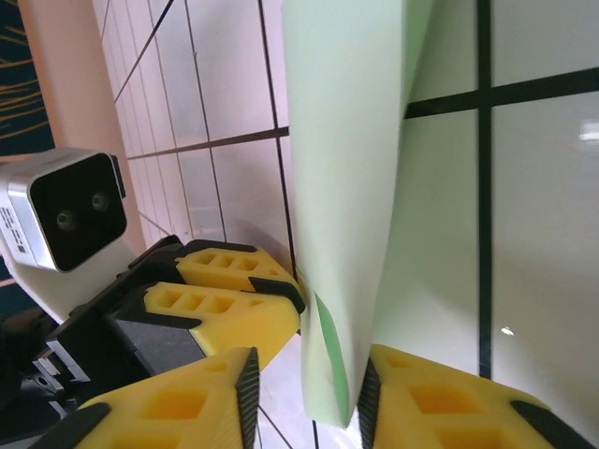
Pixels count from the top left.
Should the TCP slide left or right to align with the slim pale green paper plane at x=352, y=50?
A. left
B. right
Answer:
B. right
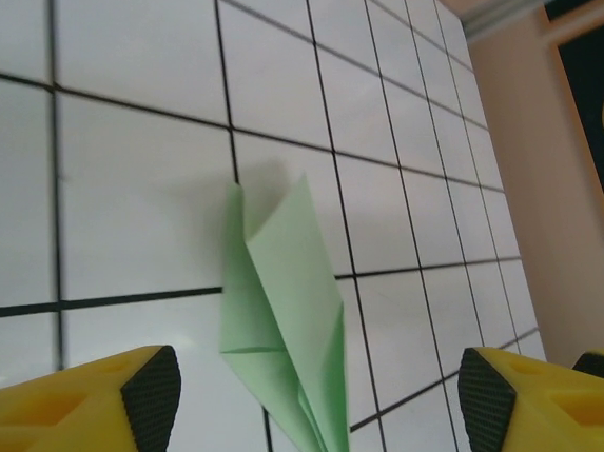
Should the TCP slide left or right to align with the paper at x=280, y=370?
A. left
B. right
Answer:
A. left
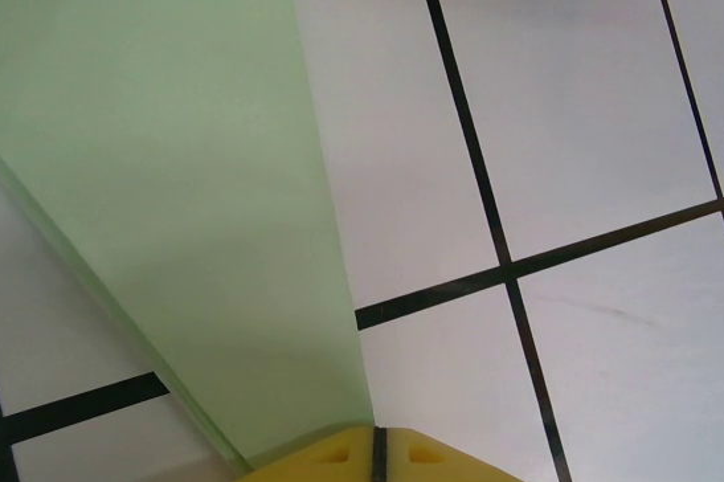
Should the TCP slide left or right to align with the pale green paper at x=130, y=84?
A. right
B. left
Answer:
B. left
